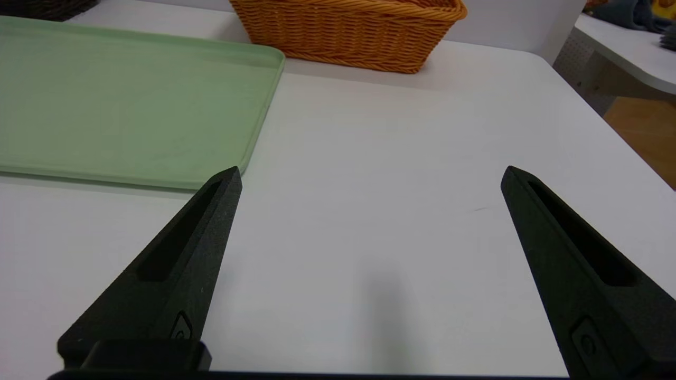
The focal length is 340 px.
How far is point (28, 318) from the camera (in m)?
0.177
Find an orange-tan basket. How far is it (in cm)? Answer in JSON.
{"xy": [378, 35], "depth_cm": 40.6}
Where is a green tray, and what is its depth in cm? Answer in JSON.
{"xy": [134, 107], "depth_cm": 32.5}
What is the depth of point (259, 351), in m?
0.178
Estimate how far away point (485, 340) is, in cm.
19.5
